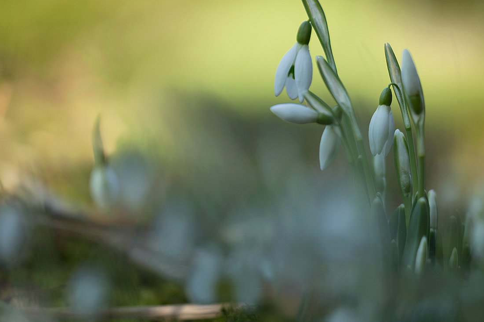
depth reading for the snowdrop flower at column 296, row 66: 7.8 inches
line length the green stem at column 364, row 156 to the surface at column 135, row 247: 5.0 inches
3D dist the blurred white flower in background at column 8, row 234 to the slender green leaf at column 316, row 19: 6.3 inches
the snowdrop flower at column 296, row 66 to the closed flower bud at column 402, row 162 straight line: 1.9 inches
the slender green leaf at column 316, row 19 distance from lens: 7.8 inches
